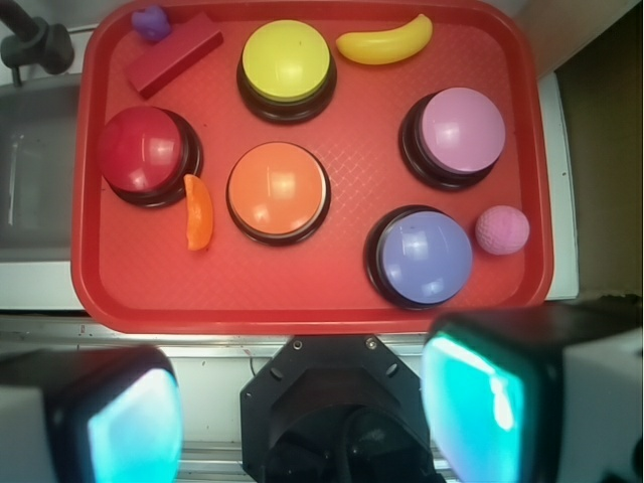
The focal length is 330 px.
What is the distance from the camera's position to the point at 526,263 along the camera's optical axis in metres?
0.283

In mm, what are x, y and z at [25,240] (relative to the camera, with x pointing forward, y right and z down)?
(287, -258, -5)

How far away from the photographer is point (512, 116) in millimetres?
294

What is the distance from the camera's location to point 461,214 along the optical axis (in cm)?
28.7

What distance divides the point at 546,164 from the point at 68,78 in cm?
44.9

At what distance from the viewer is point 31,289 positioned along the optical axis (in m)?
0.285

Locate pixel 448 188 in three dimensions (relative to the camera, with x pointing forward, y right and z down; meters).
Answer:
(0.280, 0.121, -0.049)

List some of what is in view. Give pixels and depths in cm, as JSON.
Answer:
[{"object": "red tray", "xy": [302, 302], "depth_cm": 28.3}]

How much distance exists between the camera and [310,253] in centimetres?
28.5

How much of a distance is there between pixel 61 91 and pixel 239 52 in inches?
6.89

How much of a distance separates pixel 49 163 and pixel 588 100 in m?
0.498

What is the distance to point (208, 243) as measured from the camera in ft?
0.934

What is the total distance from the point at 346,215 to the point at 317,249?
0.038m

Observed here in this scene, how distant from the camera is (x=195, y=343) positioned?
28.2 centimetres

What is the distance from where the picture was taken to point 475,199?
288 mm
